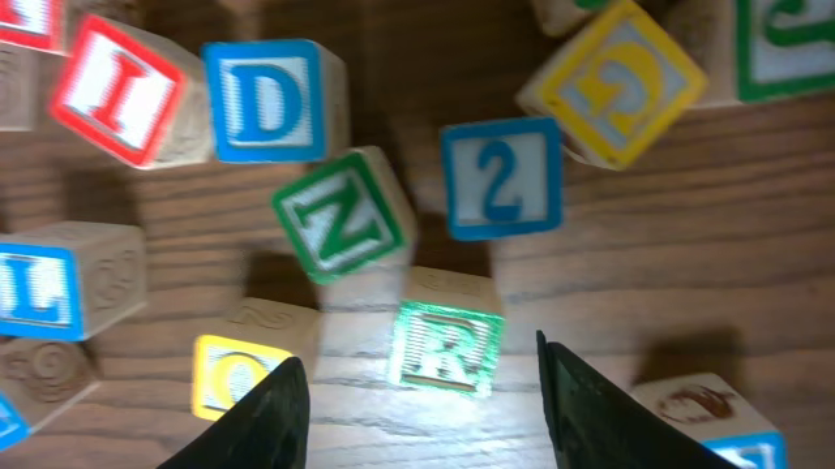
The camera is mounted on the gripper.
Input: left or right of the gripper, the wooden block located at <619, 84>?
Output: right
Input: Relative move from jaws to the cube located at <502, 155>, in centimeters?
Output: right by 2.3, up by 4.4, forward by 3.4
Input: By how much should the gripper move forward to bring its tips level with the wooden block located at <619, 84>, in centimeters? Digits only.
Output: 3.6
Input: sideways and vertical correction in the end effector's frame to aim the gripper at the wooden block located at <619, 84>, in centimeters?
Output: right by 5.0, up by 6.2
